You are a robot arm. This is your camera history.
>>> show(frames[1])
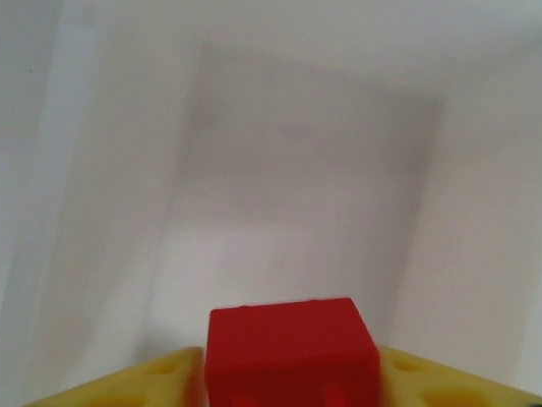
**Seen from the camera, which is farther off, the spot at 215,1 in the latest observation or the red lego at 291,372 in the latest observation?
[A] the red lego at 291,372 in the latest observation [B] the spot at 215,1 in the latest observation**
B

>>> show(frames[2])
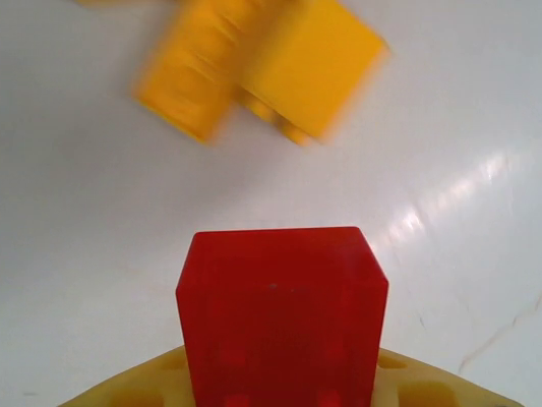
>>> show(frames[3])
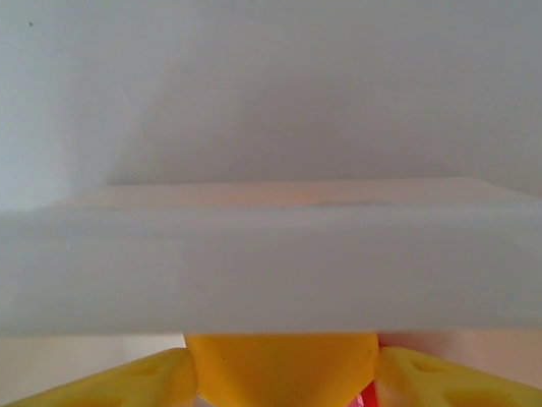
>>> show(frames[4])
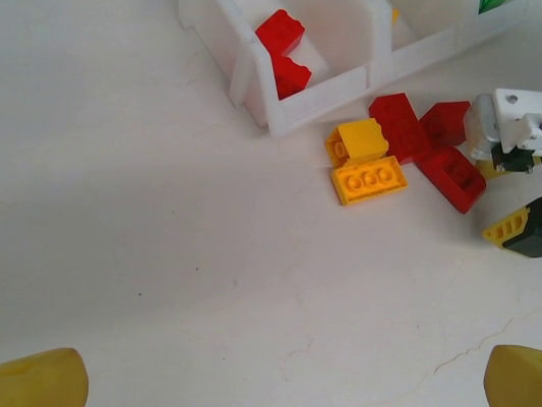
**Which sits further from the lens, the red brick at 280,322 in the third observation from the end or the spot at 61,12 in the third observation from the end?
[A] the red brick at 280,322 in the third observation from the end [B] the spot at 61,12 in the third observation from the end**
B

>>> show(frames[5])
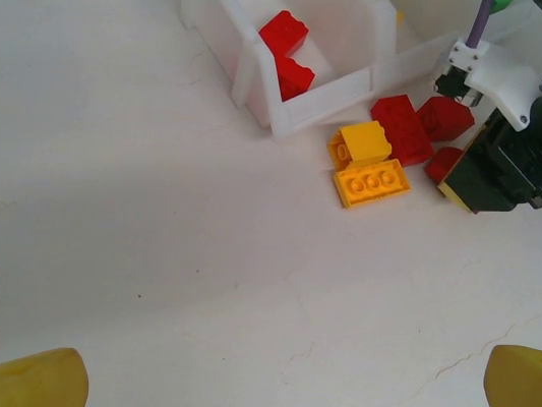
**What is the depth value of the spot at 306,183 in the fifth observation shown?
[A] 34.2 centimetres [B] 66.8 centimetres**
A

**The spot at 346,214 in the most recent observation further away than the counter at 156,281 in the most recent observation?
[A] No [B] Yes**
B

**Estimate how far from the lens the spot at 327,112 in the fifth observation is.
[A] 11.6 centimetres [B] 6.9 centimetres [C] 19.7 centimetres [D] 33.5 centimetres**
D

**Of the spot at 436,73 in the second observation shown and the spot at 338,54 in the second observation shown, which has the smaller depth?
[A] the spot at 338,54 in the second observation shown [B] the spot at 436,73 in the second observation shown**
A

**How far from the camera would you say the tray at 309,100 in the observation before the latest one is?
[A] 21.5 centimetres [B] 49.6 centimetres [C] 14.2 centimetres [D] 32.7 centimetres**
D

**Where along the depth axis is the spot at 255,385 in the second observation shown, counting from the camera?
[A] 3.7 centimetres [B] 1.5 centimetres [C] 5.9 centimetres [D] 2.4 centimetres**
C

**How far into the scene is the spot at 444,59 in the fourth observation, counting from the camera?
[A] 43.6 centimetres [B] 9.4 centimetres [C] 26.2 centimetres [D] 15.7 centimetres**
A

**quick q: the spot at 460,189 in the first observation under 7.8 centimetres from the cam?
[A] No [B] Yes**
A

